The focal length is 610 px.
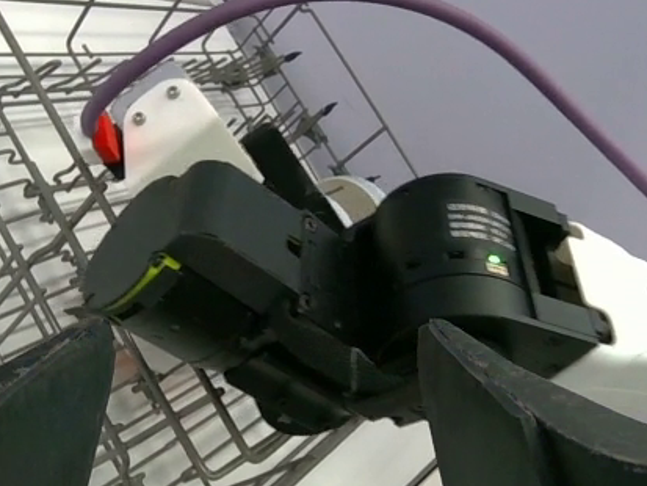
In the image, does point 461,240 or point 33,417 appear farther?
point 461,240

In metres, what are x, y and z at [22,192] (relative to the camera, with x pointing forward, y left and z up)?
(0.505, 0.255, 0.043)

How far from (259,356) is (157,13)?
0.662 metres

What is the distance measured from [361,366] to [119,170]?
144 mm

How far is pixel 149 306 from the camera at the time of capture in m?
0.201

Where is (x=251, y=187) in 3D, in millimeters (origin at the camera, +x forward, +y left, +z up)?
(216, 26, 19)

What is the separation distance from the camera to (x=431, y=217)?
0.221 metres

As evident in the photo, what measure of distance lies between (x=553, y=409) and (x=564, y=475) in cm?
1.8

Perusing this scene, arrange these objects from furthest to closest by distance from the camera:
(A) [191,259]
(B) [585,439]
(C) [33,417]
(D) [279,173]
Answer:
(D) [279,173]
(A) [191,259]
(C) [33,417]
(B) [585,439]

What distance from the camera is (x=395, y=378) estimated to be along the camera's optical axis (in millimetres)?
214

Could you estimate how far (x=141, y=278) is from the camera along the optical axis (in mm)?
195

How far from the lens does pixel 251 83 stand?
80.7cm

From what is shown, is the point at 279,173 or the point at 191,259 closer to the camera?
the point at 191,259

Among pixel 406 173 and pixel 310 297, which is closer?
pixel 310 297

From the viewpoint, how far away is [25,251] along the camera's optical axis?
0.485 metres

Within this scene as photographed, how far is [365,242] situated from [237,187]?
2.46 inches

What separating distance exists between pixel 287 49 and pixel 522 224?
2.496ft

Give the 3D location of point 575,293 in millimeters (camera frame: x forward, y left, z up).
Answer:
(222, -90, -18)

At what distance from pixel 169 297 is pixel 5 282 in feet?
1.048

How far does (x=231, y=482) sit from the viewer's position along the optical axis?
52.6 centimetres

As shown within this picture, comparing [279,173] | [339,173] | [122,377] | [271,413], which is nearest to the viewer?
[271,413]

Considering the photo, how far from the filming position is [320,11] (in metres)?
0.884

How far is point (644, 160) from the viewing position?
26.63 inches
